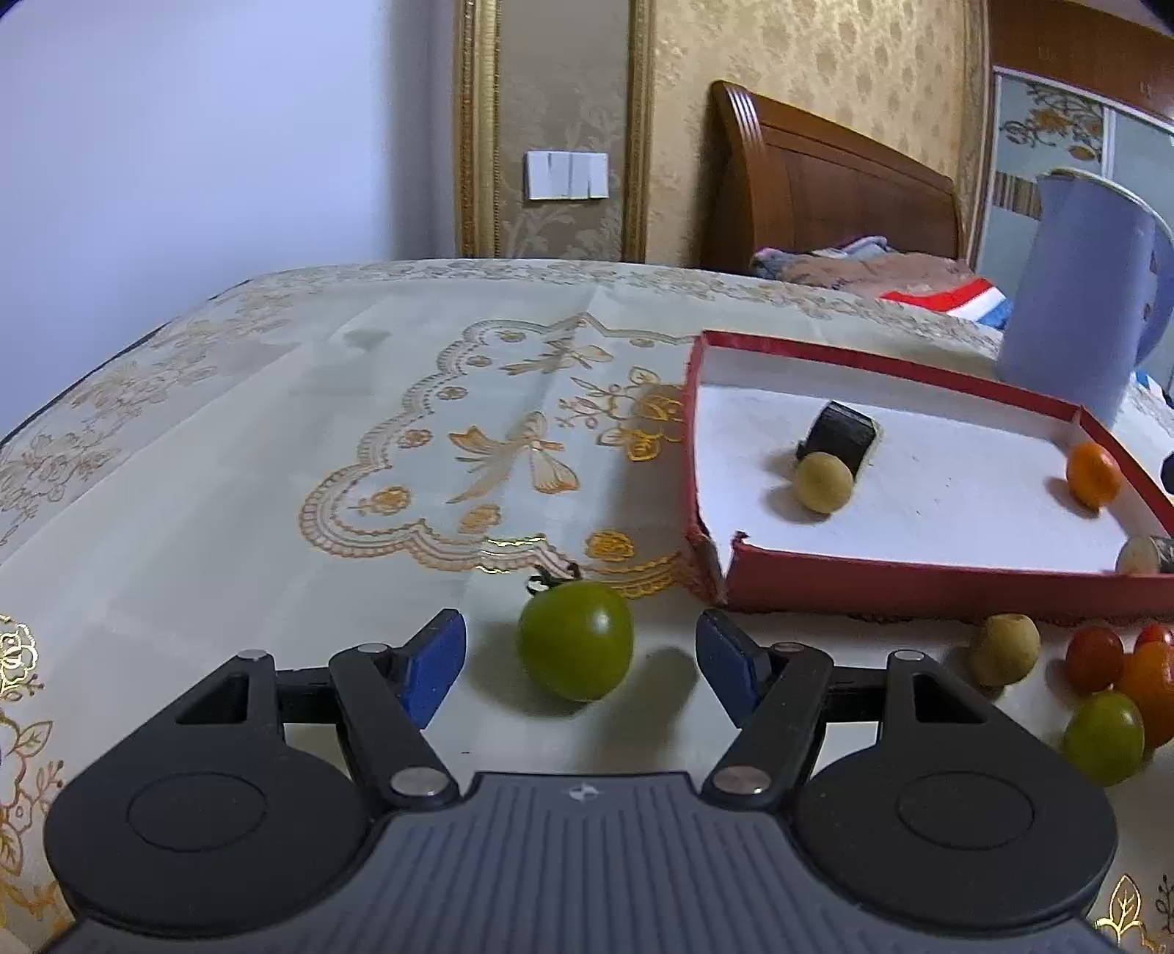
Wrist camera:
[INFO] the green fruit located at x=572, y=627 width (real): 3.2 cm
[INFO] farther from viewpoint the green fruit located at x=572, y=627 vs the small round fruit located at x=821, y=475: the small round fruit
